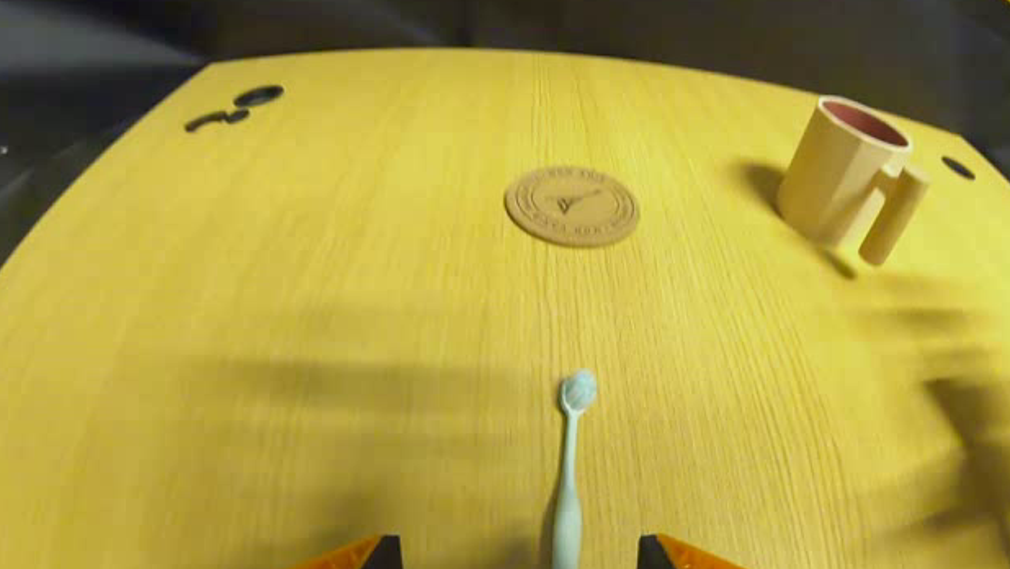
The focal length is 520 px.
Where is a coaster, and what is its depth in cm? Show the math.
Position in the image: (571, 206)
Endpoints: (505, 206), (638, 206)
Span in pixels = 638 − 505 = 133 px
Physical span ≈ 9.0 cm
Distance from the camera = focal length × physical span ÷ span in pixels = 520 × 9.0 ÷ 133 = 35.2 cm
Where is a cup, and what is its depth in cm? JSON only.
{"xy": [847, 169], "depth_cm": 29.4}
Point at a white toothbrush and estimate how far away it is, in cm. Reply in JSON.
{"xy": [577, 389], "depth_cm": 22.8}
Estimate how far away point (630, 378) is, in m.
0.25
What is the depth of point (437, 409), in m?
0.23
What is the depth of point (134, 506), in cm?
16.9
